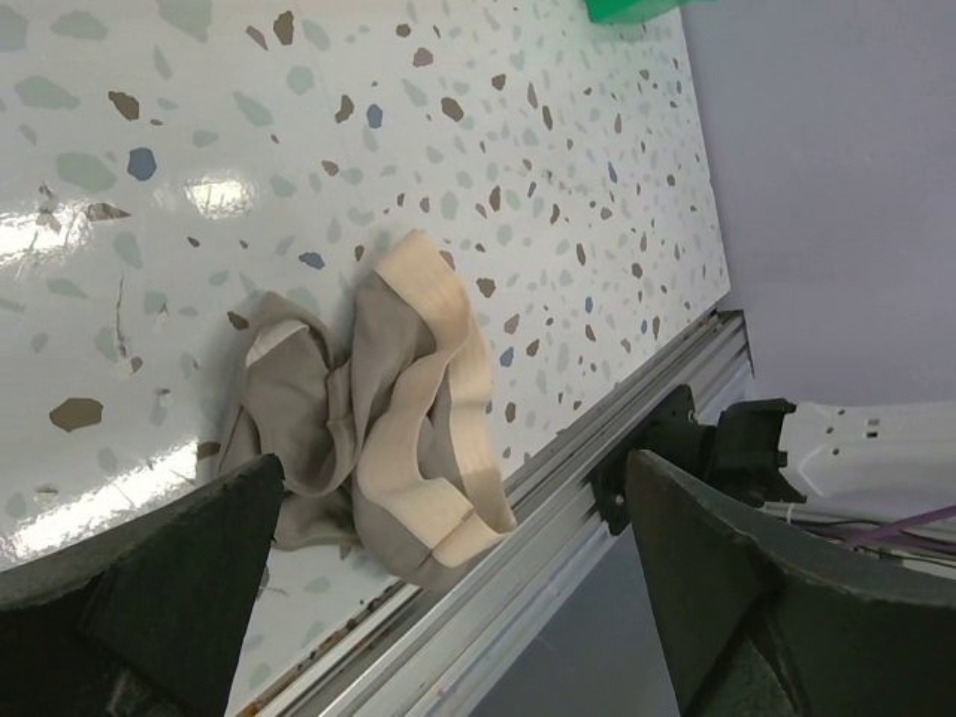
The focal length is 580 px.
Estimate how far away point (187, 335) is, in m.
0.28
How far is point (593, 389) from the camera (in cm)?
53.5
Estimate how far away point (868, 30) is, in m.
0.59
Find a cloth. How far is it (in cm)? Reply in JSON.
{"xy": [377, 433], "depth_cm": 29.9}
